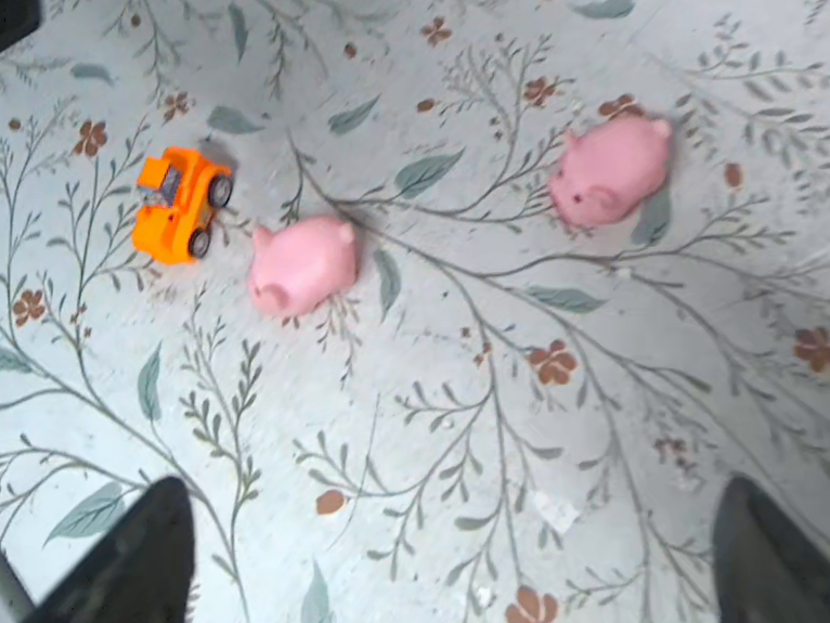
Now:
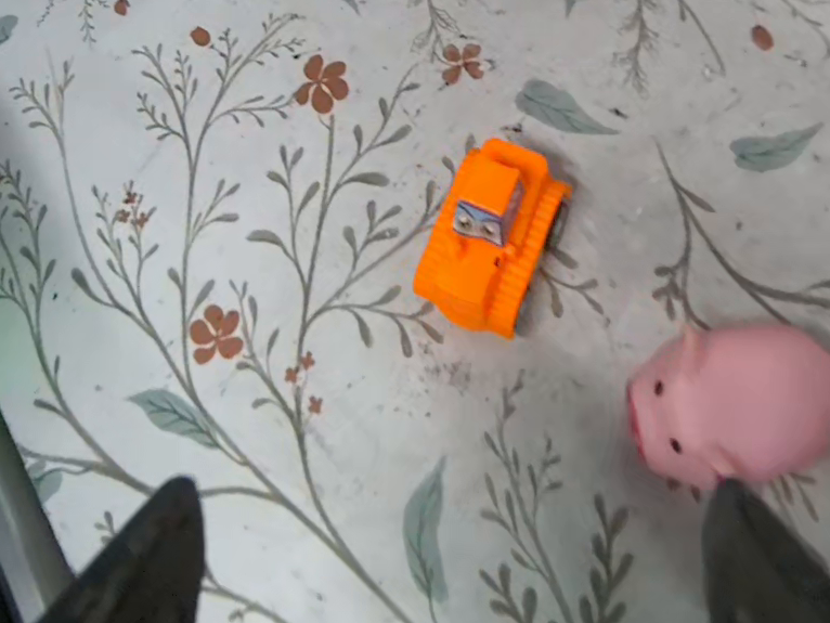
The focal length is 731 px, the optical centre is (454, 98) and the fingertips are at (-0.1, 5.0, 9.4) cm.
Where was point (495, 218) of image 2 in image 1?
[161, 191]
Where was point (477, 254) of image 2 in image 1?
[156, 215]
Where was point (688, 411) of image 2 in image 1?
[261, 275]
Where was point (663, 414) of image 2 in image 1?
[252, 278]
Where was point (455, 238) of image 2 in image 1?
[144, 210]
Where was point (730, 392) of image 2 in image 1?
[282, 259]
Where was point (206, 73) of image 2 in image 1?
[19, 147]
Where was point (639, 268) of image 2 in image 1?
[273, 206]
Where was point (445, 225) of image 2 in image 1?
[142, 204]
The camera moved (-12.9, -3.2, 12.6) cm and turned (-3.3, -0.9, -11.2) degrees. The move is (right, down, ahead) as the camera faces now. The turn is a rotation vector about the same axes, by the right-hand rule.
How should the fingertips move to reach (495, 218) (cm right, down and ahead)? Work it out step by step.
In image 1: (161, 191)
Lens distortion: small
With the camera's turn undone = (161, 191) rotated by (3.3, 0.9, 11.2) degrees = (167, 91)
Disparity in x = 167 - 495 = -328 px
Pixels from centre = 167 - 454 = -287 px
Depth = (focal length × move right - pixels from centre × move ahead) / disparity = (731 × (-12.9) - (-287) × 12.6) / (-328) = (-9429.9 - (-3616.2)) / (-328) = -5813.7 / (-328) = 17.7 cm
Right of the camera ≈ 1.0 cm
Down from the camera ≈ 2.7 cm
Offset = (right, down, depth) - fingertips = (1.0, 2.7, 17.7) - (-0.1, 5.0, 9.4) = (1.1, -2.3, 8.3) cm
If I closed now, would that point be between the fingertips? no
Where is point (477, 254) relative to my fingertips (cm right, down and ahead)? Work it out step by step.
In image 1: (156, 215)
Lens distortion: small
With the camera's turn undone = (156, 215) rotated by (3.3, 0.9, 11.2) degrees = (158, 114)
Disparity in x = 158 - 477 = -319 px
Pixels from centre = 158 - 454 = -296 px
Depth = (focal length × move right - pixels from centre × move ahead) / disparity = (731 × (-12.9) - (-296) × 12.6) / (-319) = (-9429.9 - (-3729.6)) / (-319) = -5700.3 / (-319) = 17.9 cm
Right of the camera ≈ 0.6 cm
Down from the camera ≈ 3.6 cm
Offset = (right, down, depth) - fingertips = (0.6, 3.6, 17.9) - (-0.1, 5.0, 9.4) = (0.7, -1.4, 8.5) cm
If I closed now, would that point be between the fingertips? no
